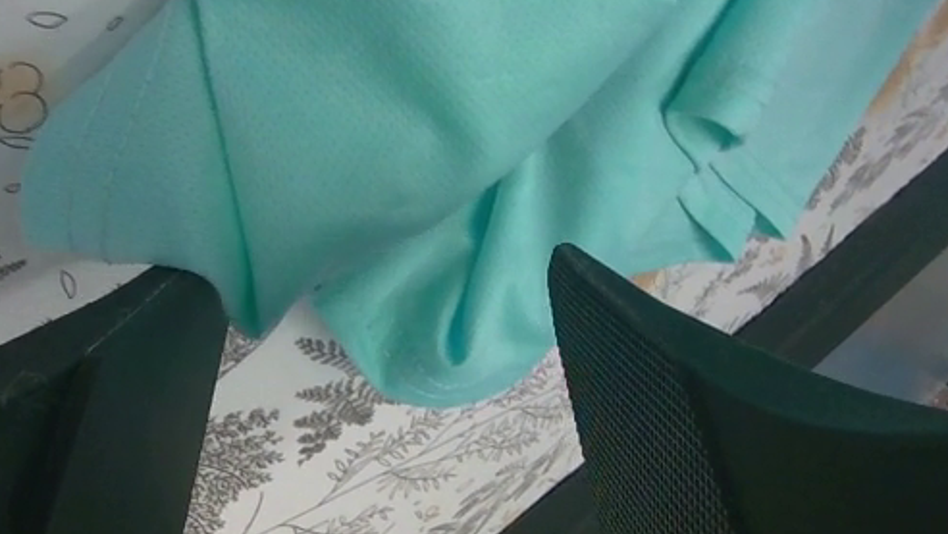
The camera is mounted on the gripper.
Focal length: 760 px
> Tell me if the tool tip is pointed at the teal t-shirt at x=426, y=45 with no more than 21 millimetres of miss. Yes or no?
no
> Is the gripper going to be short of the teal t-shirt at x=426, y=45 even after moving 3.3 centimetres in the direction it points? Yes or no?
no
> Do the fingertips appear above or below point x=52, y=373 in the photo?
above
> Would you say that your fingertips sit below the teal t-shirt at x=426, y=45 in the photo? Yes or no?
yes
